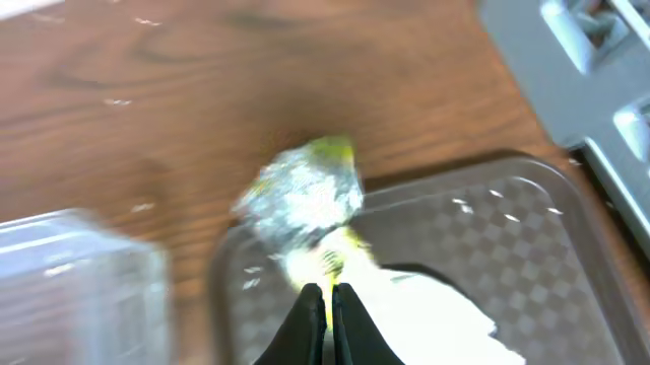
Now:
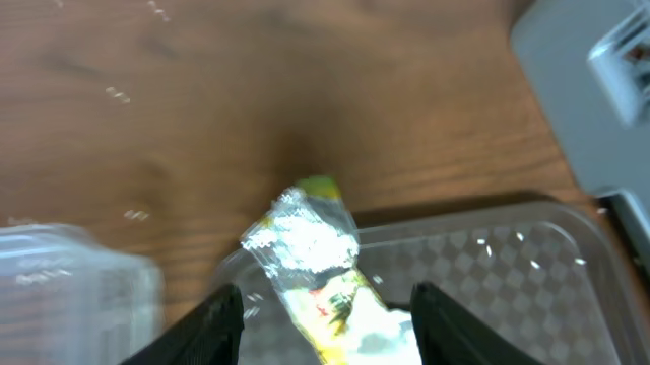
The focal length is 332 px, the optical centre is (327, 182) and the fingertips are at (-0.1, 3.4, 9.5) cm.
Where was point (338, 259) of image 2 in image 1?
[336, 214]
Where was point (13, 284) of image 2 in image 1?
[40, 277]
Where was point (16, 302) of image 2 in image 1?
[46, 292]
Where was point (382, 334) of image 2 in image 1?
[374, 287]
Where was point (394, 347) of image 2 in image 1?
[386, 298]
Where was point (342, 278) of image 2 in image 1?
[338, 234]
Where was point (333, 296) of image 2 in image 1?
[327, 251]
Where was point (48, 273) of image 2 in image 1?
[70, 264]
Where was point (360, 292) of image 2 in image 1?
[352, 251]
